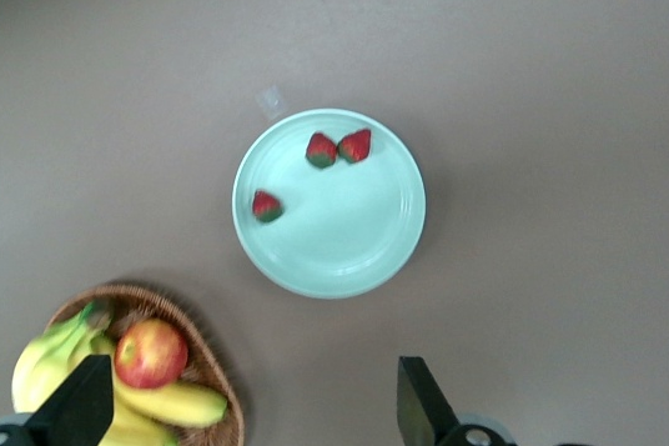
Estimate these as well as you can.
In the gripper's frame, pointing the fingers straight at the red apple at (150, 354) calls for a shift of 135 millimeters to the left and 148 millimeters down.
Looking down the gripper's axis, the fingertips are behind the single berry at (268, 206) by 343 millimeters.
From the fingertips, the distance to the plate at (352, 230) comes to 363 millimeters.
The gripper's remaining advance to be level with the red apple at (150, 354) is 334 millimeters.
